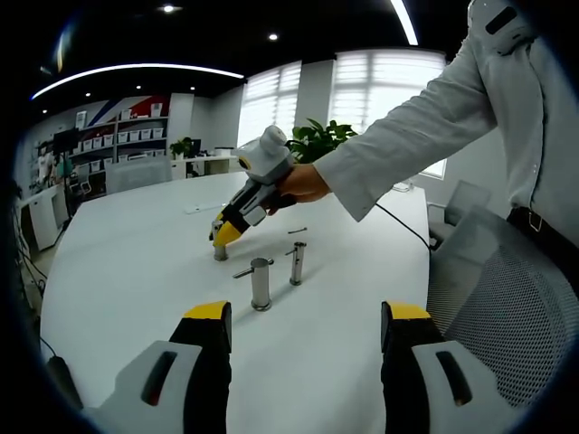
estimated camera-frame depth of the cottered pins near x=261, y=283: 0.194 meters
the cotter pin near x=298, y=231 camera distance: 0.433 meters
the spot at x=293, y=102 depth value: 2.899 meters
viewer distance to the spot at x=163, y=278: 0.216 meters
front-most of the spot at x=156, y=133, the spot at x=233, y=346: The spot at x=233, y=346
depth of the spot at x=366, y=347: 0.163 meters
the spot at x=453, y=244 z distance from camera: 0.310 meters
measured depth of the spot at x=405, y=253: 0.370 meters
